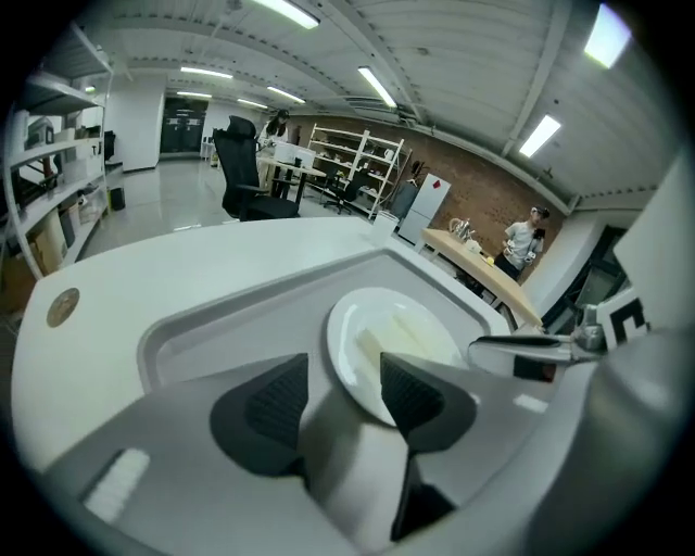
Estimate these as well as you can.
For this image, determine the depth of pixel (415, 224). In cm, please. 311.4 cm
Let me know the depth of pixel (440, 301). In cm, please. 24.9 cm
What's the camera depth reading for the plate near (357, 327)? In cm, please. 14.9 cm
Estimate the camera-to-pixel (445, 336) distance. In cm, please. 17.6 cm
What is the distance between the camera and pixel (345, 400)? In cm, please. 10.2 cm
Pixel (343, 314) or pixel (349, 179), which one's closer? pixel (343, 314)
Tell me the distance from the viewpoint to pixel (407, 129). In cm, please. 291.0 cm
